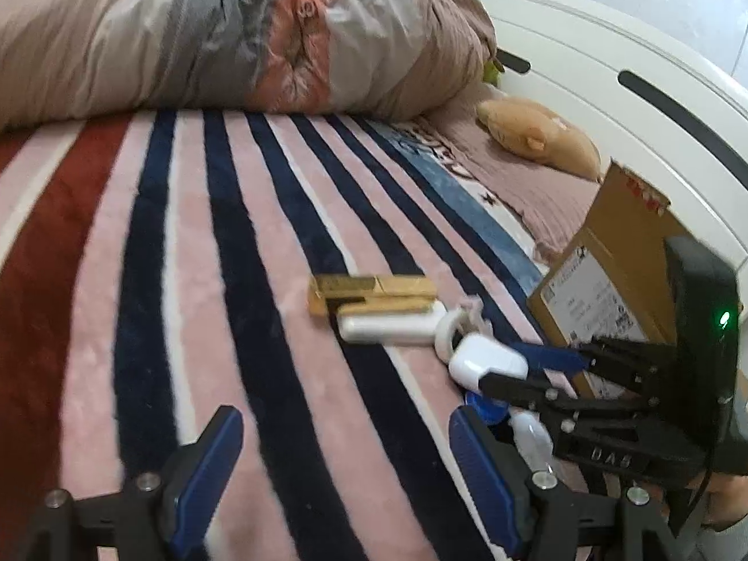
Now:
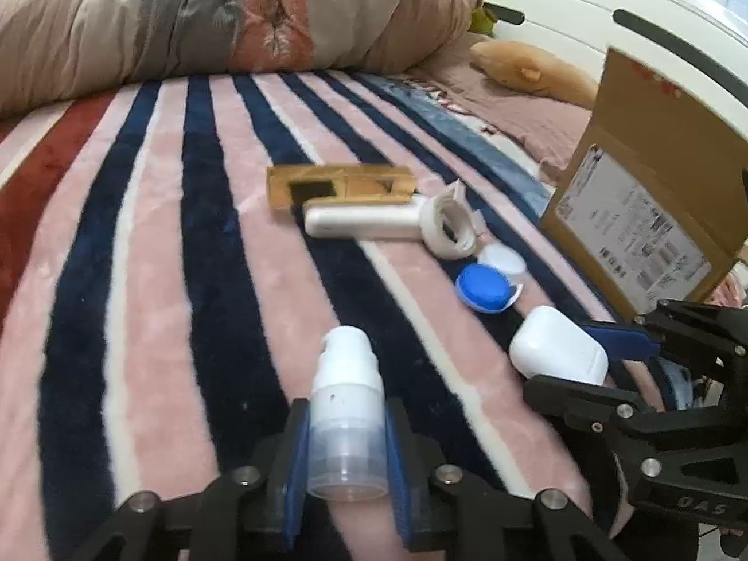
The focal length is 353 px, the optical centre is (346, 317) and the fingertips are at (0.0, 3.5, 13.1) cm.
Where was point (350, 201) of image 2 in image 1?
[379, 309]
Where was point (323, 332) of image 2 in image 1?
[364, 438]
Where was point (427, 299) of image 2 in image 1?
[439, 407]
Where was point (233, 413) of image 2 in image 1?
[302, 514]
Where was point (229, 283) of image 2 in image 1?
[284, 395]
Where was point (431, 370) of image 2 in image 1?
[444, 472]
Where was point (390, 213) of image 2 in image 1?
[412, 323]
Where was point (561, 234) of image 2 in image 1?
[542, 314]
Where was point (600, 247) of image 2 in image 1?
[570, 330]
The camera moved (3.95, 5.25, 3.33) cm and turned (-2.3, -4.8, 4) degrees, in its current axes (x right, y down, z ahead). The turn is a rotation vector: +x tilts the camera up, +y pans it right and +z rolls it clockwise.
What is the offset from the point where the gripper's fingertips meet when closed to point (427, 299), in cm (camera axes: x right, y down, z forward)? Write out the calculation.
Match in image 1: (439, 407)
Lens distortion: small
With the camera's turn undone = (439, 407) rotated by (2.3, 4.8, -4) degrees = (476, 386)
Disparity in y = 386 - 299 = 87 px
Pixels from centre = 386 - 317 = 69 px
Depth = (focal length · move down - pixels from centre · move ahead) / disparity = (353 · 5.25 - 69 · 3.33) / 87 = (1853.25 - 229.77) / 87 = 1623.48 / 87 = 18.7 cm
Right of the camera = (x - centre x) · depth / focal length = (427 - 346) · 18.7 / 353 = 4.3 cm
Down from the camera = (y - centre y) · depth / focal length = (299 - 317) · 18.7 / 353 = -1.0 cm
Offset = (right, down, depth) - fingertips = (4.3, -1.0, 18.7) - (0.0, 3.5, 13.1) = (4.3, -4.5, 5.6) cm
Between the fingers? no
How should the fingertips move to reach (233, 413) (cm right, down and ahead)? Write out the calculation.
Match in image 1: (302, 514)
Lens distortion: large, but it has little effect on this depth
With the camera's turn undone = (302, 514) rotated by (2.3, 4.8, -4) degrees = (345, 496)
Disparity in x = 345 - 233 = 112 px
Pixels from centre = 345 - 346 = -1 px
Depth = (focal length · move right - pixels from centre · move ahead) / disparity = (353 · 3.95 - (-1) · 3.33) / 112 = (1394.35 - (-3.33)) / 112 = 1397.68 / 112 = 12.5 cm
Right of the camera ≈ -4.3 cm
Down from the camera ≈ 3.6 cm
Offset = (right, down, depth) - fingertips = (-4.3, 3.6, 12.5) - (0.0, 3.5, 13.1) = (-4.3, 0.1, -0.6) cm
Between the fingers? maybe
